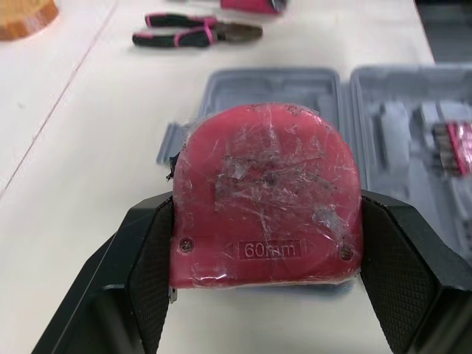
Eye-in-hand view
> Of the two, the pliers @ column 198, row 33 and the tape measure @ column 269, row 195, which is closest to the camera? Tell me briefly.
Going with the tape measure.
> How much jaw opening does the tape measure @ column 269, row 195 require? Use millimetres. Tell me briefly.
Roughly 57 mm.
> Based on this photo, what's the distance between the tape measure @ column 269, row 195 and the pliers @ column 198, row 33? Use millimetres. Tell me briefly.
301 mm or so.
